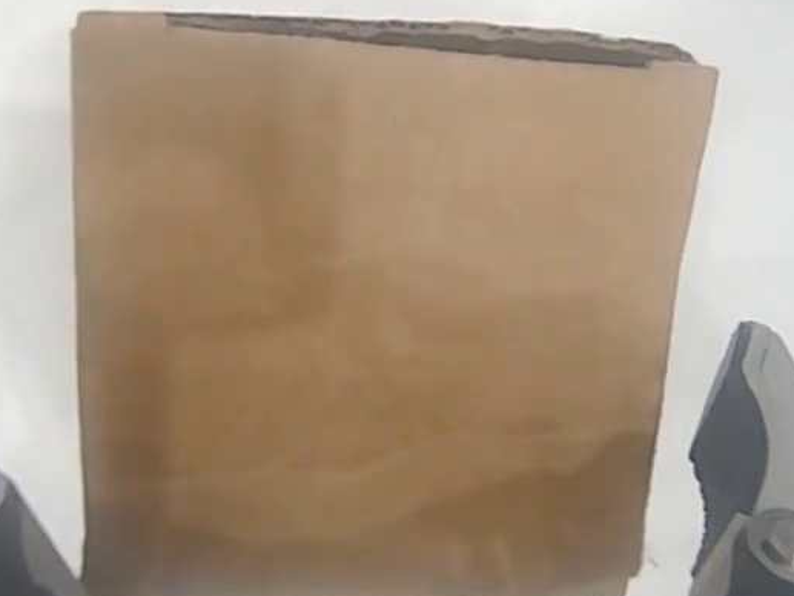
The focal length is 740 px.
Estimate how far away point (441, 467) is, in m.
0.103
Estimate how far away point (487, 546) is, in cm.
10.8
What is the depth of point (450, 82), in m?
0.088
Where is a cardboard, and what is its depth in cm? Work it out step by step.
Pixel: (378, 274)
Edge pixels: (79, 310), (671, 310)
Apparent size = 671 - 79 = 592 px
Real size ≈ 7.8 cm
Distance = focal length * real size / apparent size = 740 * 7.8 / 592 = 9.8 cm
